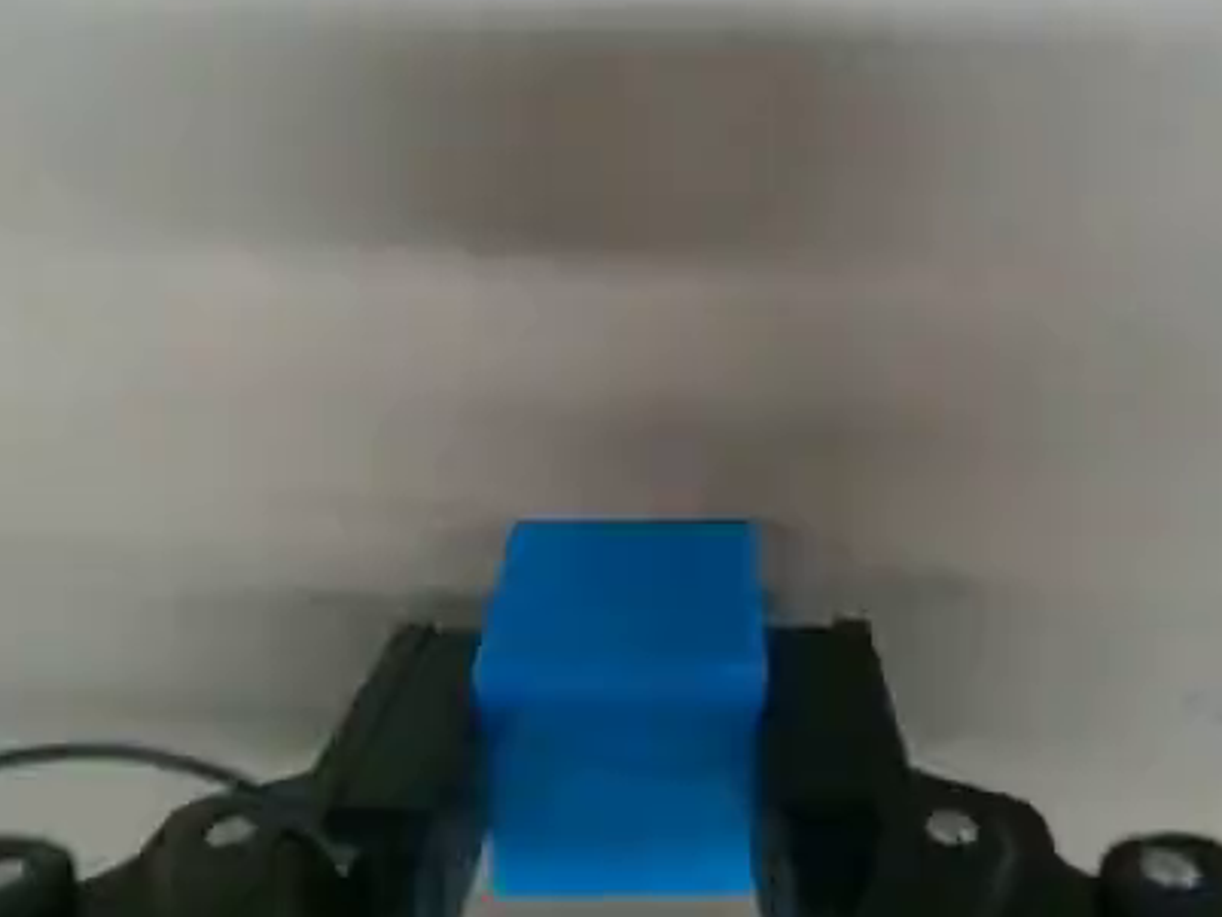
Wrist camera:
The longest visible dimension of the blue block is 0.047 metres.
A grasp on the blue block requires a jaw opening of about 0.029 metres.
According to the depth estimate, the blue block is 0.127 metres from the camera.
